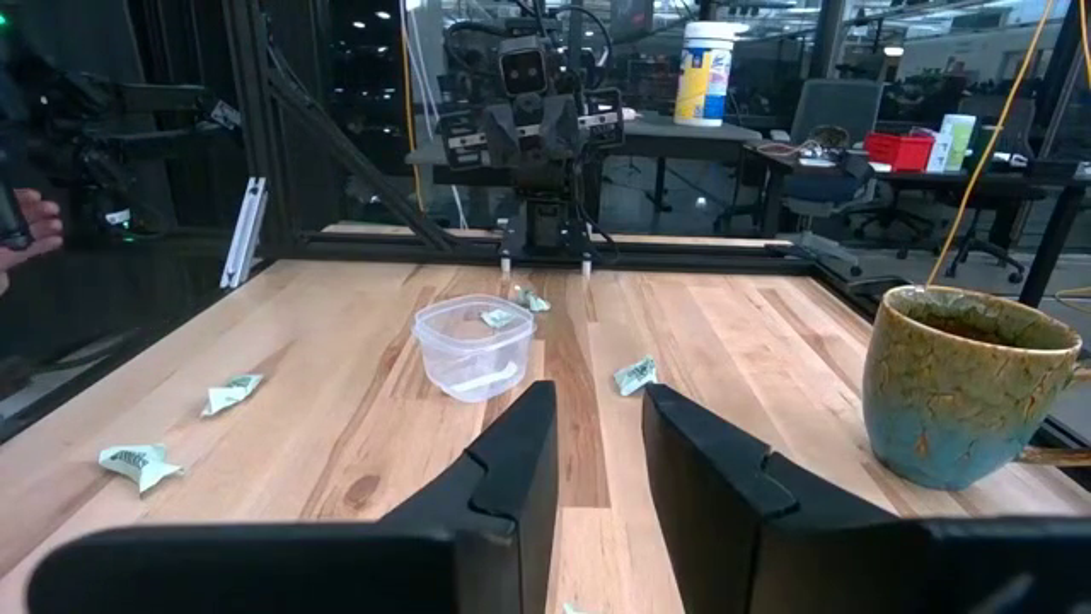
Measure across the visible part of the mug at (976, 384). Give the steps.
Physical span ≈ 12.5 cm
Edges: (976, 292), (976, 480)
Span in pixels = 480 − 292 = 188 px
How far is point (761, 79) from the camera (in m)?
3.09
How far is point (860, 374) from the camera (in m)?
0.50
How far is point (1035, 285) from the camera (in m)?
2.82
